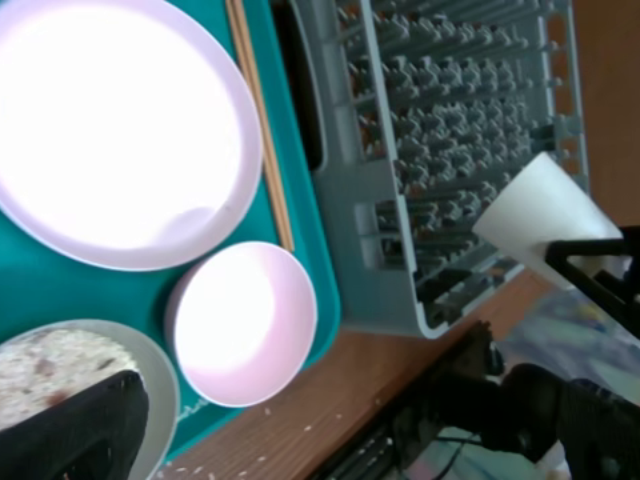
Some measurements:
If the teal tray at pixel 23,288 were nudged toward the picture's centre line, which way would it travel, right or left? Answer: right
To tow the teal tray at pixel 23,288 further from the centre of the photo, which side of it should the rope be tied to, left or right? Answer: left
